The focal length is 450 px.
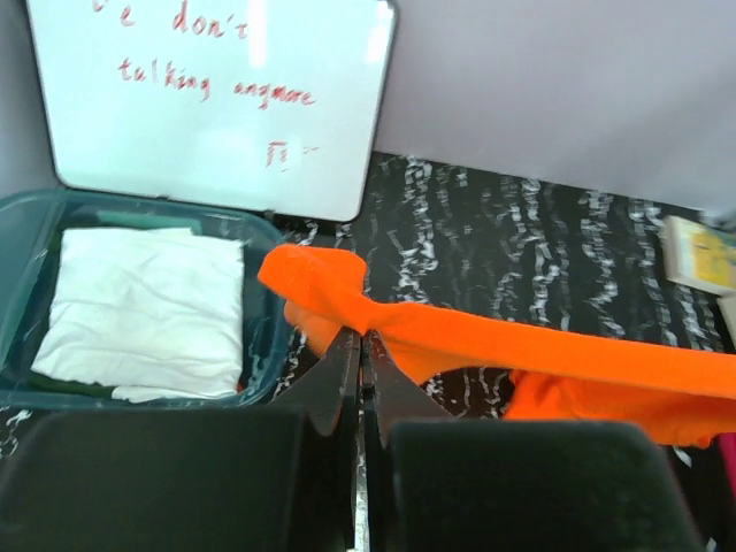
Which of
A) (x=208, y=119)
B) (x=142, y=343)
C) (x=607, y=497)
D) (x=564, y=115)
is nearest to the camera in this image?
(x=607, y=497)

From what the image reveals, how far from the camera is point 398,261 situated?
0.691 m

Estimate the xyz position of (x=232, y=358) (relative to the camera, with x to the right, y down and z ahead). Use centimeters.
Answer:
(-16.3, 9.3, 53.2)

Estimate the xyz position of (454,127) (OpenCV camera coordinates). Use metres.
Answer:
(0.136, -0.245, 0.716)

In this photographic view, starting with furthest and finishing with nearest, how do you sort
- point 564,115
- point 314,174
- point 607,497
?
point 564,115 > point 314,174 > point 607,497

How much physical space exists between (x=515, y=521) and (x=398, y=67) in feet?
2.186

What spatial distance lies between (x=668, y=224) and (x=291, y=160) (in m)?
0.706

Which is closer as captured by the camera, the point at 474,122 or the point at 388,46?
the point at 388,46

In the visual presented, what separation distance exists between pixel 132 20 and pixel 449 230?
0.511 meters

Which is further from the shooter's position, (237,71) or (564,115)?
(564,115)

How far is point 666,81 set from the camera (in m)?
0.623

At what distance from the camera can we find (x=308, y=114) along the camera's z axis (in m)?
0.586

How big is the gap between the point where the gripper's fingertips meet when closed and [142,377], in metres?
0.423

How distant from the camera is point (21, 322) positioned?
1.728ft

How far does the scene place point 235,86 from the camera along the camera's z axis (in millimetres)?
561

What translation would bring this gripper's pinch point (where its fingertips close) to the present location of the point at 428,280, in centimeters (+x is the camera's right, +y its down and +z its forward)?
(9.2, -1.9, 54.1)

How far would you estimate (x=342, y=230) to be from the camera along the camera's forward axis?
694mm

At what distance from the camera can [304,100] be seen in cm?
57.6

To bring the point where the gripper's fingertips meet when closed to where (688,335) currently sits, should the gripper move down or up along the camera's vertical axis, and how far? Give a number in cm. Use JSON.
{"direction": "down", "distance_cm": 7.4}

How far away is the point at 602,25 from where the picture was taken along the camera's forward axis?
1.821 ft

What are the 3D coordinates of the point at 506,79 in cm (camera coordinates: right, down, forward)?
(19.4, -28.4, 63.2)

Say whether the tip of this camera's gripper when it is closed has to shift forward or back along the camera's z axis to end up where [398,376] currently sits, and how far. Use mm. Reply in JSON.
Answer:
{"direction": "back", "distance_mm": 47}

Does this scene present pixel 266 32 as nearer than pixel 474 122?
Yes

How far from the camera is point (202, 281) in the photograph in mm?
572

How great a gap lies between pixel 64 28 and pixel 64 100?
82 mm

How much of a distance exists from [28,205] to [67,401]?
0.249 metres

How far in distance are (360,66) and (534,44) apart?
231mm
